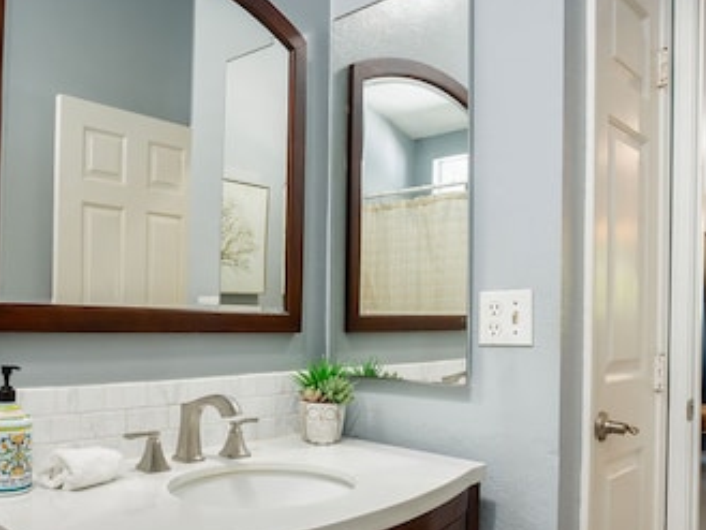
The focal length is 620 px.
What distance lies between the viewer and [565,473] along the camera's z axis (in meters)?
1.39

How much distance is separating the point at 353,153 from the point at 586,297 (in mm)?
728

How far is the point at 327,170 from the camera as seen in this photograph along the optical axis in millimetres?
1834

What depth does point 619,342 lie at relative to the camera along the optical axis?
1661 mm

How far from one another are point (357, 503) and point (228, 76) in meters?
1.08

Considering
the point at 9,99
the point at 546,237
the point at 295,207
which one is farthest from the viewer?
the point at 295,207

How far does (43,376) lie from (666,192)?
1.73 meters

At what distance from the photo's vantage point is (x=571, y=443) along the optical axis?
1.42m

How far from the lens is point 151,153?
1.38 m

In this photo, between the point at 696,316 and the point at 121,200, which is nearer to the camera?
the point at 121,200

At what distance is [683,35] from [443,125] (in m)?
0.81

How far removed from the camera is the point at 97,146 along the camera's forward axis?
1278 mm

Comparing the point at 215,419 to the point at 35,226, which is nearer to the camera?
the point at 35,226

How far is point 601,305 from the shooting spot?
1557mm

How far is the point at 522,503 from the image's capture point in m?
1.39

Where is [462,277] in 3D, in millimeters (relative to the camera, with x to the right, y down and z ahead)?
(243, 36, 1529)

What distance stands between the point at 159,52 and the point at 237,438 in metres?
0.90

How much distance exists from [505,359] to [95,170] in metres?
0.98

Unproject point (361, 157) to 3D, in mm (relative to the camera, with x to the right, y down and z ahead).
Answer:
(10, -292, 1803)

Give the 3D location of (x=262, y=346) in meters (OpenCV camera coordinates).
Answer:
(-0.24, 0.22, 1.62)

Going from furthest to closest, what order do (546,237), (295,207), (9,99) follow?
(295,207), (546,237), (9,99)

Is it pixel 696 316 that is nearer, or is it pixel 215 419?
pixel 215 419

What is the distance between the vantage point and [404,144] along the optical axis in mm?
1696
